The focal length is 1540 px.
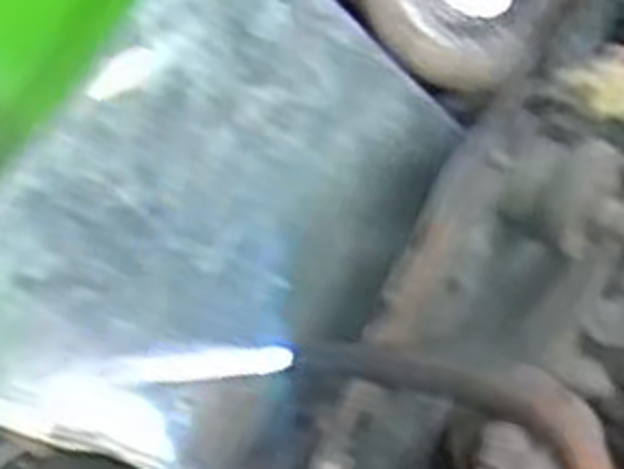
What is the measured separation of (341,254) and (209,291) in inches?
2.08

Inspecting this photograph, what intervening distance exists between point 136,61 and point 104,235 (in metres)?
0.06

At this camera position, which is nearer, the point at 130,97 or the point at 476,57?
the point at 130,97

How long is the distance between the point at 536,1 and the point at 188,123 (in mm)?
150

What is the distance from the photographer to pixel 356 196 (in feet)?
1.80

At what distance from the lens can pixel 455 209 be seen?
54.3 centimetres

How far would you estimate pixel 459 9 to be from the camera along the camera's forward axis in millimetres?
578

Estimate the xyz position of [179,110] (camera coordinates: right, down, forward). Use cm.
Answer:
(-4.2, -4.0, 50.3)

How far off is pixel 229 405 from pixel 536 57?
17.3 cm

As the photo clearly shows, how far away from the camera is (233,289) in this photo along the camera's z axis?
53.1 cm

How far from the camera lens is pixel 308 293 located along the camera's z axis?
0.55m

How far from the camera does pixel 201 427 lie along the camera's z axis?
0.53m

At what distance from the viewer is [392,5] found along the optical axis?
570 millimetres

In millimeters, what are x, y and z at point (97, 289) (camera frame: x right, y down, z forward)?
(-69, 18, 503)

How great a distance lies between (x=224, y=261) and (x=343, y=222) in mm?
48

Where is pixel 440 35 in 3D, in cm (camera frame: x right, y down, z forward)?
(4.7, -7.3, 57.0)

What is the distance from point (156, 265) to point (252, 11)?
8.9 cm

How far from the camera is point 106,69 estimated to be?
1.602 ft

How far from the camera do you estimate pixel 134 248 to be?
0.51 m
